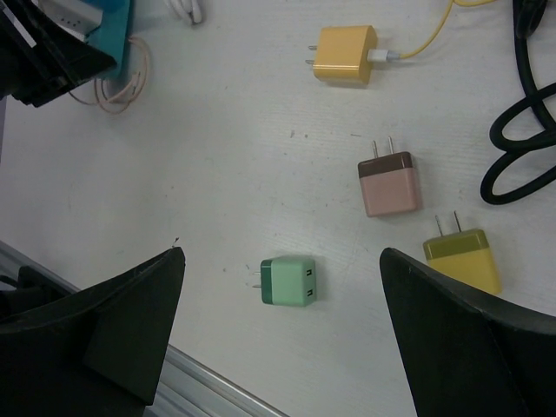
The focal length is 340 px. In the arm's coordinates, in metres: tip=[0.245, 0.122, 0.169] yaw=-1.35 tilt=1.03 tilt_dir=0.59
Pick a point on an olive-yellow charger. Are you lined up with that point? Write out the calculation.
Olive-yellow charger: at (462, 258)
Where the gripper would land if it went straight down: (380, 244)
Offset right in the picture ~ 0.063 m
Offset up in the picture ~ -0.008 m
Picture right, in the arm's axes = (cos(yaw), sin(yaw)) = (cos(-1.35), sin(-1.35)) = (0.219, -0.976)
Picture up, in the arm's axes = (-sin(yaw), cos(yaw)) = (0.976, 0.219)
Move = offset right * picture right + offset up * picture up = 0.063 * (0.219, -0.976) + (-0.008) * (0.976, 0.219) = (0.006, -0.063) m
New position = tip + move = (0.245, 0.122) + (0.006, -0.063) = (0.251, 0.059) m
Length of the move = sqrt(0.006**2 + (-0.063)**2) = 0.063 m
Lined up (within 0.02 m)? 0.063 >= 0.02, so no
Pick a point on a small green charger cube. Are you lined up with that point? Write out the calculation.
Small green charger cube: at (289, 281)
Where the gripper would land if it went straight down: (380, 244)
Offset right in the picture ~ -0.073 m
Offset up in the picture ~ -0.032 m
Picture right, in the arm's axes = (cos(yaw), sin(yaw)) = (cos(-1.35), sin(-1.35)) = (0.219, -0.976)
Picture up, in the arm's axes = (-sin(yaw), cos(yaw)) = (0.976, 0.219)
Move = offset right * picture right + offset up * picture up = -0.073 * (0.219, -0.976) + (-0.032) * (0.976, 0.219) = (-0.047, 0.064) m
New position = tip + move = (0.245, 0.122) + (-0.047, 0.064) = (0.198, 0.186) m
Length of the move = sqrt((-0.047)**2 + 0.064**2) = 0.079 m
Lined up (within 0.02 m)? 0.079 >= 0.02, so no
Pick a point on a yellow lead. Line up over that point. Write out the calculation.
Yellow lead: at (424, 46)
Where the gripper would land if it went straight down: (380, 244)
Offset right in the picture ~ 0.040 m
Offset up in the picture ~ 0.152 m
Picture right, in the arm's axes = (cos(yaw), sin(yaw)) = (cos(-1.35), sin(-1.35)) = (0.219, -0.976)
Picture up, in the arm's axes = (-sin(yaw), cos(yaw)) = (0.976, 0.219)
Move = offset right * picture right + offset up * picture up = 0.040 * (0.219, -0.976) + 0.152 * (0.976, 0.219) = (0.157, -0.006) m
New position = tip + move = (0.245, 0.122) + (0.157, -0.006) = (0.402, 0.116) m
Length of the move = sqrt(0.157**2 + (-0.006)**2) = 0.157 m
Already lined up (within 0.02 m)? 0.157 >= 0.02, so no
